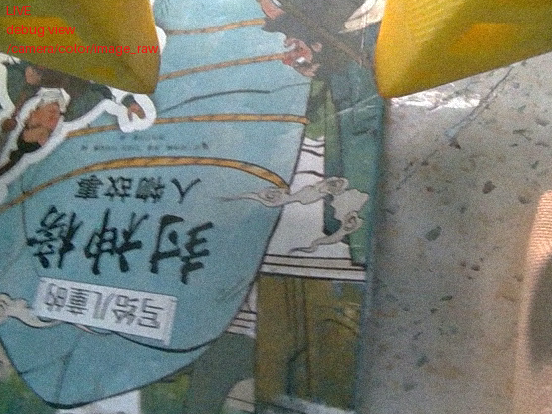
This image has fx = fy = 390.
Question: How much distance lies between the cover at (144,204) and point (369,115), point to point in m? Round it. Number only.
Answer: 0.08

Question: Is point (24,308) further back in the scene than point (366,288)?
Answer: Yep

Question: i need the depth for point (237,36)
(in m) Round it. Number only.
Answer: 0.14

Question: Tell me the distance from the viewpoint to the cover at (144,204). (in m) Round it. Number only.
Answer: 0.13

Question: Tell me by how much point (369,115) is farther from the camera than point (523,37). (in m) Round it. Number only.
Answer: 0.05

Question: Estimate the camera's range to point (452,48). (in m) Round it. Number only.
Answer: 0.07

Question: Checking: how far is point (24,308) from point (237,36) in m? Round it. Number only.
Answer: 0.12

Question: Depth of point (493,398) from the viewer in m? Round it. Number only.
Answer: 0.09

